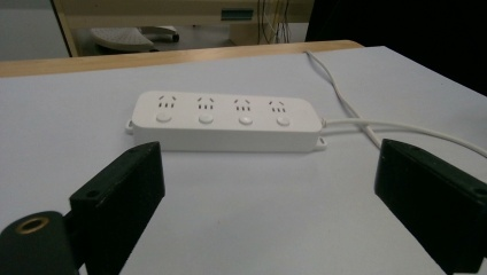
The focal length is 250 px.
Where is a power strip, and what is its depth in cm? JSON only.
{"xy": [225, 122], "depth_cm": 25.9}
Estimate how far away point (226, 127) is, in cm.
25.3
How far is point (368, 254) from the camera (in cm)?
20.3
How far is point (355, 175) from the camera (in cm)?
27.1
